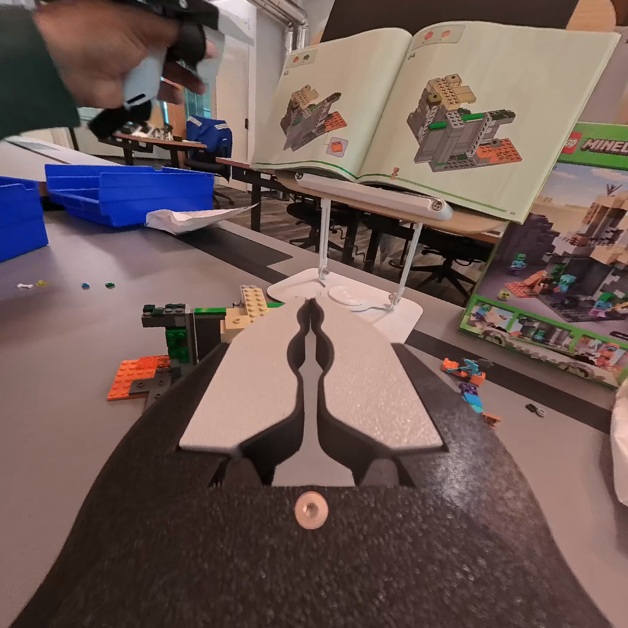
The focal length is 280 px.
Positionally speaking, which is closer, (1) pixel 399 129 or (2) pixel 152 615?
(2) pixel 152 615

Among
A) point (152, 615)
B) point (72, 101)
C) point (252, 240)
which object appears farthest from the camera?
point (252, 240)

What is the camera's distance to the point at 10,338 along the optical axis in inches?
10.95

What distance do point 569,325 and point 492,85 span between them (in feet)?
0.956

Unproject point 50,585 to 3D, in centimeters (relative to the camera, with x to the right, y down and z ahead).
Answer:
(-4.2, 4.4, 4.3)

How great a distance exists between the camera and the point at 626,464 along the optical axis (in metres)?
0.222

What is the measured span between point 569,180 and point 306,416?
1.267 ft

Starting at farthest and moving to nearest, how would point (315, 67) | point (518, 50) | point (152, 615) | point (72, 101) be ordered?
point (315, 67)
point (518, 50)
point (72, 101)
point (152, 615)

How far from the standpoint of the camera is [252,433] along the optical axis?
6.6 centimetres

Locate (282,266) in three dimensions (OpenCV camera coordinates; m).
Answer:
(-0.064, -0.093, 0.547)

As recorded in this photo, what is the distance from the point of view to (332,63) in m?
0.367

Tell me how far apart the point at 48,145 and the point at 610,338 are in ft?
6.190

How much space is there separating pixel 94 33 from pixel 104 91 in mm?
38

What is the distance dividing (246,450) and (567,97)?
40.1 cm

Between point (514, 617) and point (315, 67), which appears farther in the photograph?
point (315, 67)

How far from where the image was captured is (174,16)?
0.238m

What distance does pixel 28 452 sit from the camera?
188 millimetres

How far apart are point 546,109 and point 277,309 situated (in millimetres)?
345

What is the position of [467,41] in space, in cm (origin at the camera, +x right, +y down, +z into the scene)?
(15.9, -28.2, 29.1)

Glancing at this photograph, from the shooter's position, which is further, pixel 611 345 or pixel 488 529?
pixel 611 345

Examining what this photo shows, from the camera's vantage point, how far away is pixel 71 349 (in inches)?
10.92

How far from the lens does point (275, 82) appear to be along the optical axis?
4.727 metres

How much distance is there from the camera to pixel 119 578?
0.041 metres
